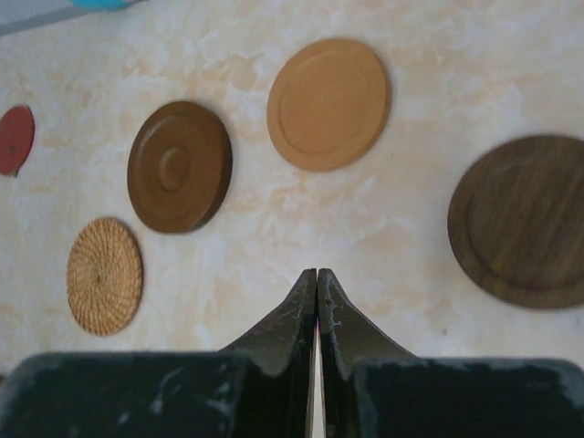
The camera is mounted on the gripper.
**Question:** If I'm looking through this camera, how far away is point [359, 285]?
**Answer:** 9.7 inches

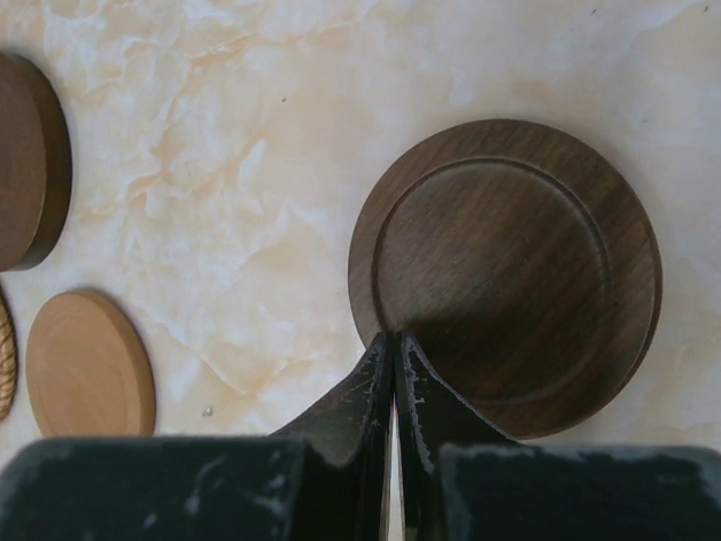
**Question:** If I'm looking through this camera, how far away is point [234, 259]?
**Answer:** 7.7 inches

